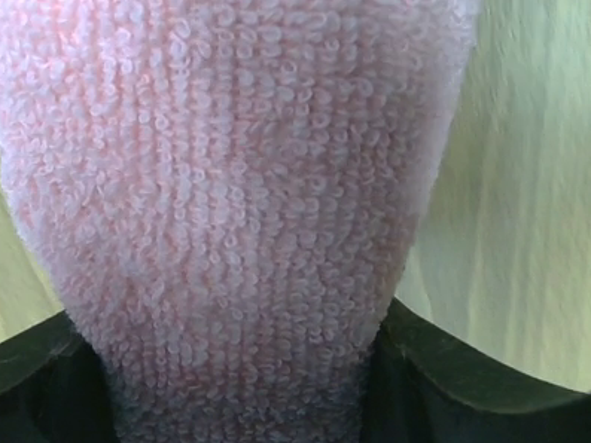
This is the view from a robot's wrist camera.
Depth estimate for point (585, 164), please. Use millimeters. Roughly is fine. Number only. 144
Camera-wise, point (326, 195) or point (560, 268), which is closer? point (326, 195)
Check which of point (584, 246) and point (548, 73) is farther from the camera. point (584, 246)
